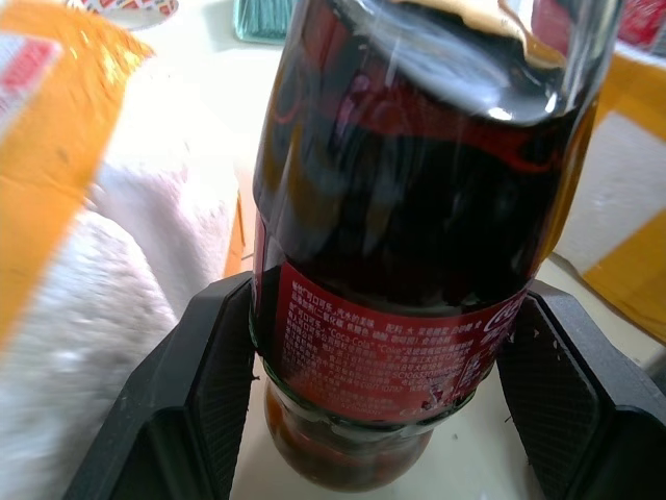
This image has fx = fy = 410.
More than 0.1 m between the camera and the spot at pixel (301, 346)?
no
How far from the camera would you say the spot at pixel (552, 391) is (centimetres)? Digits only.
7.0
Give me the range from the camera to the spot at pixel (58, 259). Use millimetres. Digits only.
78
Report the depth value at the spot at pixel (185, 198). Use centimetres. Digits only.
11.6
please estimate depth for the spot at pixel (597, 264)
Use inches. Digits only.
7.0
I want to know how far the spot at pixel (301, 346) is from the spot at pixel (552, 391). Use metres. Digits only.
0.043
